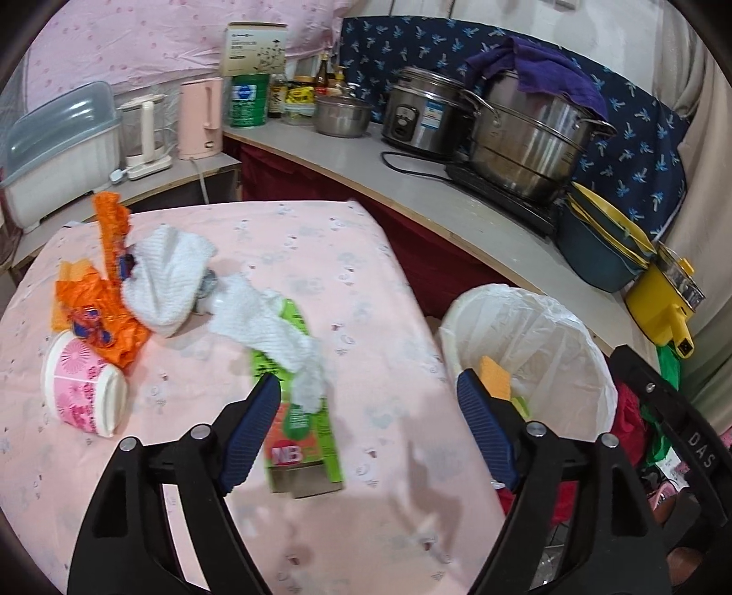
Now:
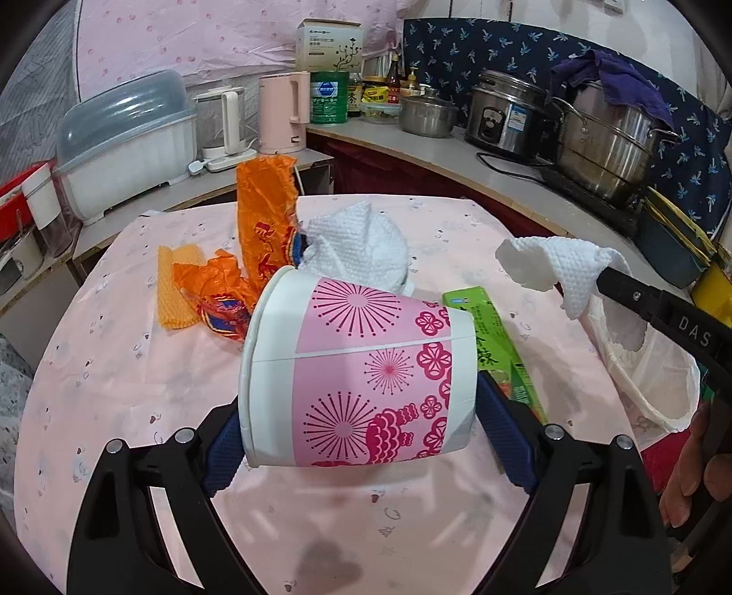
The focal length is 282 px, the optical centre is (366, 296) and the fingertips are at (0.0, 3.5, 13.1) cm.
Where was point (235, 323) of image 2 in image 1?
[93, 329]
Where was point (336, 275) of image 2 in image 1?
[145, 291]
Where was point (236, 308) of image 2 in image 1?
[97, 317]
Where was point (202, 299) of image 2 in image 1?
[74, 310]
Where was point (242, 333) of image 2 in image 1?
[92, 339]
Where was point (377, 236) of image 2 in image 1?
[180, 255]
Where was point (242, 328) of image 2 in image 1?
[96, 335]
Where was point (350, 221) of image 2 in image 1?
[154, 244]
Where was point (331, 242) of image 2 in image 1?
[144, 262]
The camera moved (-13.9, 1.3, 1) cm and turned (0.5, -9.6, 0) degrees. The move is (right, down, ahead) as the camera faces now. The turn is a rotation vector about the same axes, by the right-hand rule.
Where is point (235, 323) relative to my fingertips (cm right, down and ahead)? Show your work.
Same point in image 1: (93, 329)
Lens distortion: too large to triangulate
Estimated depth ~ 22.0 cm
Right of the camera ~ -11.1 cm
Down from the camera ~ 2.2 cm
Offset = (right, down, depth) - fingertips = (-11.1, 2.2, 22.0) - (0.0, 3.5, 13.1) = (-11.1, -1.3, 8.9) cm
Between the fingers? no
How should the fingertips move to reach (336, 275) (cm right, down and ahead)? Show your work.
Same point in image 1: (145, 291)
Lens distortion: too large to triangulate
Estimated depth ~ 21.0 cm
Right of the camera = (x - centre x) * depth / focal length = (336 - 366) * 21.0 / 282 = -2.2 cm
Down from the camera = (y - centre y) * depth / focal length = (275 - 296) * 21.0 / 282 = -1.6 cm
Offset = (right, down, depth) - fingertips = (-2.2, -1.6, 21.0) - (0.0, 3.5, 13.1) = (-2.2, -5.1, 7.9) cm
Between the fingers? no
